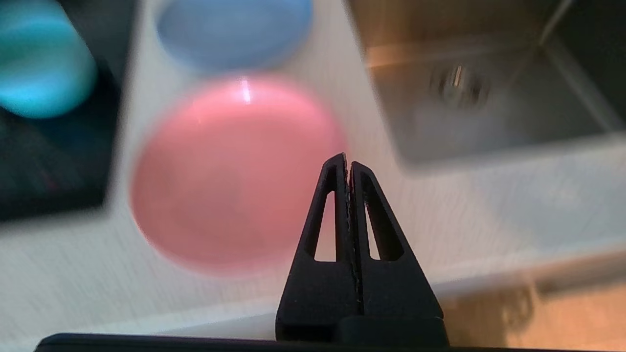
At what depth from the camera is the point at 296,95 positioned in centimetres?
33.3

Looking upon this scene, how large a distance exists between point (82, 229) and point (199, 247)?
11.8cm

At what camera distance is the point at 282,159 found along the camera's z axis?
1.049 ft

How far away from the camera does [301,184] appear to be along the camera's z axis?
0.303 metres

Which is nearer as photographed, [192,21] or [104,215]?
[104,215]

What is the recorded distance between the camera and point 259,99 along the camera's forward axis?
346 mm

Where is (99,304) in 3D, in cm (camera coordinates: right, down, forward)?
(-17.7, 10.3, 26.0)

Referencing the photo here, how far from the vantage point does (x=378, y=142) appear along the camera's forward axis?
323mm

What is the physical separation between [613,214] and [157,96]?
470 mm

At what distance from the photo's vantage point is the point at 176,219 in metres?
0.283

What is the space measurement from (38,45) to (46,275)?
0.273 meters

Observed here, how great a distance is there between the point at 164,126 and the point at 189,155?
38 mm

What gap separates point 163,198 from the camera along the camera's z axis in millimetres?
291

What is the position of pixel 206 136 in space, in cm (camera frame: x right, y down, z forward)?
(-11.2, -4.6, 33.3)

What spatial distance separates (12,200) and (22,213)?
0.071 feet

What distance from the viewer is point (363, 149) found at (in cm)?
31.9

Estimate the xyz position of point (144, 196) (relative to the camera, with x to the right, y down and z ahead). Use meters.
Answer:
(-0.151, 0.015, 0.282)

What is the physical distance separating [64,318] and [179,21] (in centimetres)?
35.5

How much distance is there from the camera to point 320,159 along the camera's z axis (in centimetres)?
30.8

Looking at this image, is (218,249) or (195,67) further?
(195,67)

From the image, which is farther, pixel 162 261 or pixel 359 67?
pixel 359 67
